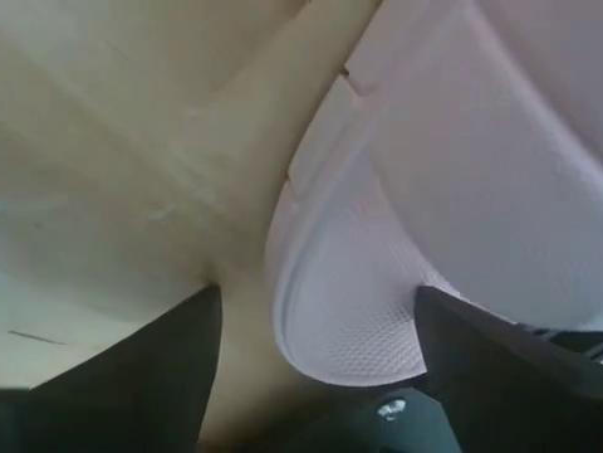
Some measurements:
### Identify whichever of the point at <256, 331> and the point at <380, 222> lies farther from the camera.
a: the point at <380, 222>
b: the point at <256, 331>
b

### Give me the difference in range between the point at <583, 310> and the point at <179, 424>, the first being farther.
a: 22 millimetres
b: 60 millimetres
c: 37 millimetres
c

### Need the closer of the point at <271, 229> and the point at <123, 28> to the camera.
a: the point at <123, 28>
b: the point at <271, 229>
a

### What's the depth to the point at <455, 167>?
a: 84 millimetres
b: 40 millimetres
a

